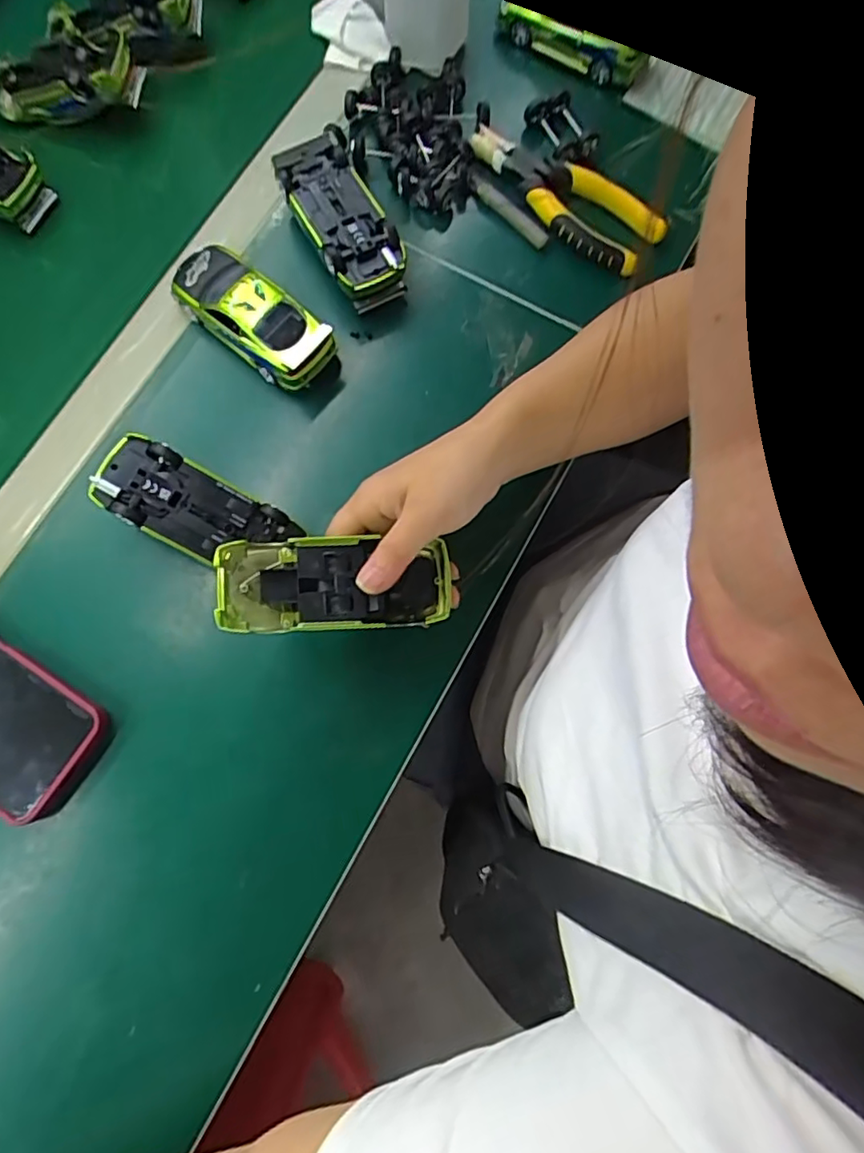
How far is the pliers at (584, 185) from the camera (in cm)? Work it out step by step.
Opposite edges: (477, 123), (659, 244)
True size across the view ~ 16.7 cm
Size in the image = sqrt((659 - 477)**2 + (244 - 123)**2) = 219 px
Focal length ~ 610 px
Distance = focal length * true size / size in the image = 610 * 16.7 / 219 = 46.5 cm
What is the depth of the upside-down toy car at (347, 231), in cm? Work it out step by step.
Opposite edges: (299, 144), (388, 303)
True size across the view ~ 13.5 cm
Size in the image = sqrt((388 - 299)**2 + (303 - 144)**2) = 182 px
Distance = focal length * true size / size in the image = 610 * 13.5 / 182 = 45.2 cm
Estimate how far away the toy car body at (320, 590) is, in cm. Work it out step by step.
Opposite edges: (215, 585), (458, 579)
True size across the view ~ 14.1 cm
Size in the image = sqrt((458 - 215)**2 + (585 - 579)**2) = 243 px
Distance = focal length * true size / size in the image = 610 * 14.1 / 243 = 35.4 cm
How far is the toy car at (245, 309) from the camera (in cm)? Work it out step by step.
Opposite edges: (181, 262), (323, 373)
True size across the view ~ 12.8 cm
Size in the image = sqrt((323 - 181)**2 + (373 - 262)**2) = 180 px
Distance = focal length * true size / size in the image = 610 * 12.8 / 180 = 43.4 cm
